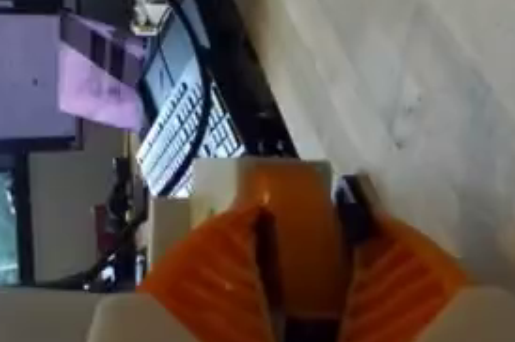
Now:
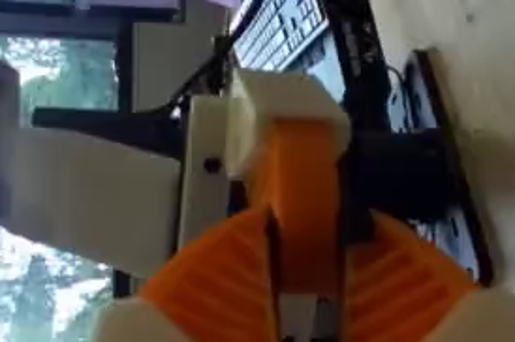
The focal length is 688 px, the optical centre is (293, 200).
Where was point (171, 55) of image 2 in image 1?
[71, 185]
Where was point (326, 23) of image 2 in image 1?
[242, 149]
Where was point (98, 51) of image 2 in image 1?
out of view
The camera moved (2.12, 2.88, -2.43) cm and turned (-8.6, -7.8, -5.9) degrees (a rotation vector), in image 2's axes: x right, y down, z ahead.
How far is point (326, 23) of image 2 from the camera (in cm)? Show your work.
In image 1: (242, 149)
Lens distortion: small
Without the rotation = (242, 149) rotated by (8.6, 7.8, 5.9) degrees = (347, 43)
Parallax in x = 347 - 326 = 21 px
Pixels from centre = 347 - 293 = 54 px
Depth = (focal length * move right - pixels from centre * move ahead) / parallax = (688 * 2.12 - 54 * (-2.43)) / 21 = (1458.56 - (-131.22)) / 21 = 1589.78 / 21 = 75.7 cm
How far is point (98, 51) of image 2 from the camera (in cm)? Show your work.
In image 1: out of view, so can't triangulate
Depth ~ 300.7 cm
